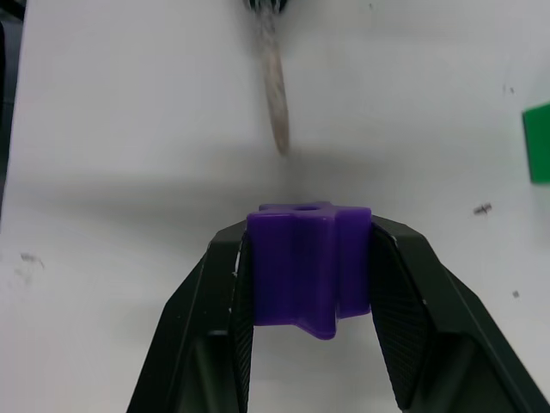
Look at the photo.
Give me the depth of the spot at (95,158). (Unit: mm) 110
Say the depth of the spot at (376,239). (Unit: mm) 81
From where this photo was taken, how far away is the spot at (37,91)? (Unit: mm) 108
Compute the depth of the spot at (33,398) in camera coordinates. (Unit: mm) 107
Give me the range from the camera to the spot at (133,194). (Unit: mm) 111
The spot at (266,72) is how far from the camera? (Unit: mm) 115
What's the distance to the spot at (500,224) from the camera position? (Unit: mm) 126
